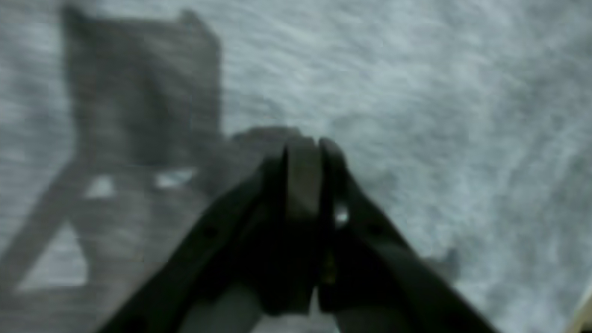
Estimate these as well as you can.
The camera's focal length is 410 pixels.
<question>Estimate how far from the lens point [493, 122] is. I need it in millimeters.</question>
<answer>about 156 millimeters</answer>
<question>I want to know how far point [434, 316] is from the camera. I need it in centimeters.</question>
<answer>about 6.3 centimeters</answer>
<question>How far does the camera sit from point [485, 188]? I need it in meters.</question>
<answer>about 0.164 meters</answer>
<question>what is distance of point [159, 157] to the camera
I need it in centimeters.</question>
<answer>about 12.1 centimeters</answer>
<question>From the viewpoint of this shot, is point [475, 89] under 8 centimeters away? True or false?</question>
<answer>false</answer>
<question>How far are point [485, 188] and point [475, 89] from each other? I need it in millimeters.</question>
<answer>about 41 millimeters</answer>
